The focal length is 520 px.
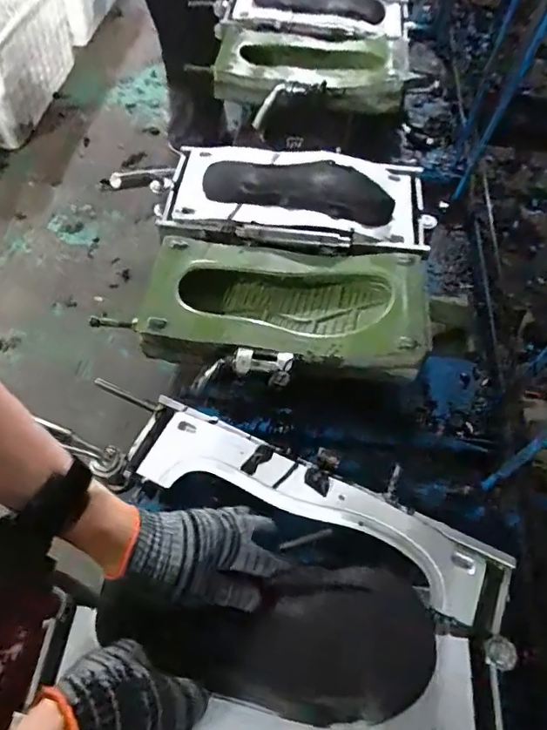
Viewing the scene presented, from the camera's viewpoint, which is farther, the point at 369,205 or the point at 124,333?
the point at 124,333

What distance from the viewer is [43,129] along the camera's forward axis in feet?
8.193

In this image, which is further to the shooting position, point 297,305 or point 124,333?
point 124,333

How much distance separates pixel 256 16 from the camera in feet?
3.645

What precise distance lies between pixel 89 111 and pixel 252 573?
8.426 ft

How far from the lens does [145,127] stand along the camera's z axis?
7.427ft

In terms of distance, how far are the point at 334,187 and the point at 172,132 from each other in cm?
170.6

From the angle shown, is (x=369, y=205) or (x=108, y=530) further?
(x=369, y=205)

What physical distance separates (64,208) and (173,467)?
1.867 meters

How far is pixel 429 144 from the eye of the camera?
3.653ft

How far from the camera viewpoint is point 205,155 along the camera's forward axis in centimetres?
86.2

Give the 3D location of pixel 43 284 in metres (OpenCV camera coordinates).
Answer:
(-0.826, -0.289, 1.859)

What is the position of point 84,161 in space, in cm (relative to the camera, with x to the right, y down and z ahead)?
(-80.7, -86.6, 221.0)

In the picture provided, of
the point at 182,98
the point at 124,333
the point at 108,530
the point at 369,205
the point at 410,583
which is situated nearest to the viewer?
the point at 108,530

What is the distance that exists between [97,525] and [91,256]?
164.9cm

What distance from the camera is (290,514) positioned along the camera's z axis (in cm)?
52.3

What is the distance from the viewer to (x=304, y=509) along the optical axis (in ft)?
1.744

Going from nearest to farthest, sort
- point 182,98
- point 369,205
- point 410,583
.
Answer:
point 410,583, point 369,205, point 182,98

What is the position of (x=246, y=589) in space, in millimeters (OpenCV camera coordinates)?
(-23, 196, 453)

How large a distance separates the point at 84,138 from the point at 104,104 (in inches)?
9.01

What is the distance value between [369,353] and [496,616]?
31.3 centimetres

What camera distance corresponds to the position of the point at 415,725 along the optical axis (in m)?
0.437

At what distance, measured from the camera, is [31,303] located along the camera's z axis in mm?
1796
